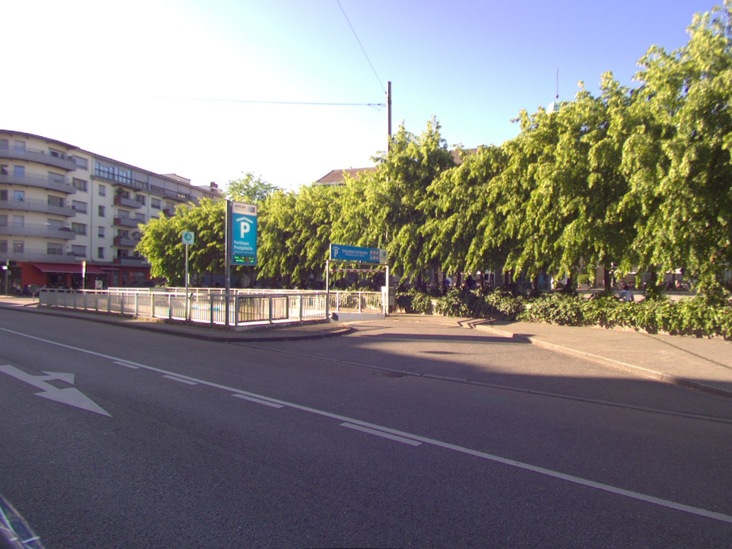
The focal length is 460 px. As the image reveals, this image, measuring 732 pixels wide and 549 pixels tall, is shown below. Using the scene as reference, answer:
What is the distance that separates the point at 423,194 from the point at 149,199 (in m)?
62.4

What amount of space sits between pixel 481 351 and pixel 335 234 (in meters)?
15.6

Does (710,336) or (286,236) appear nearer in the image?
(710,336)

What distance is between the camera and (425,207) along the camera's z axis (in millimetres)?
19203

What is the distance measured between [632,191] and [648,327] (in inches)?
153

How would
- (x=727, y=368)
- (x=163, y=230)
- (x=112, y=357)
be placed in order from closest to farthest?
(x=727, y=368) < (x=112, y=357) < (x=163, y=230)

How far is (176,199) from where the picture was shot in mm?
76841

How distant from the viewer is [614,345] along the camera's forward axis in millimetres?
10815

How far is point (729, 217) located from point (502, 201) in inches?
272

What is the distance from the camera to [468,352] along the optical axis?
10.5 meters

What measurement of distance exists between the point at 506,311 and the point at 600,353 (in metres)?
7.22

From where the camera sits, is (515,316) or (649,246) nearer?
(649,246)

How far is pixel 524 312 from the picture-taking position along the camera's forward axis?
53.5 ft

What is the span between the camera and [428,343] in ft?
39.1

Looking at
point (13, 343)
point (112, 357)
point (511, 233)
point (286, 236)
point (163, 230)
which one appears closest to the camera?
point (112, 357)

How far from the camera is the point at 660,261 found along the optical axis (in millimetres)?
11409

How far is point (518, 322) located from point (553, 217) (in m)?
3.97

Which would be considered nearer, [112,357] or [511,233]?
[112,357]

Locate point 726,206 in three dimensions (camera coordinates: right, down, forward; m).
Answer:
(8.38, -1.55, 10.81)

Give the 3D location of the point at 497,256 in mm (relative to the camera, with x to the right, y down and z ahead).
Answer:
(4896, -647, 17143)

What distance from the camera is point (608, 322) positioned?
13979 millimetres

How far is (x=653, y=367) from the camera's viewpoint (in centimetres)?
817

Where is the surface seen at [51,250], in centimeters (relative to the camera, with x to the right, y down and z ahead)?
(-3840, -289, 5491)
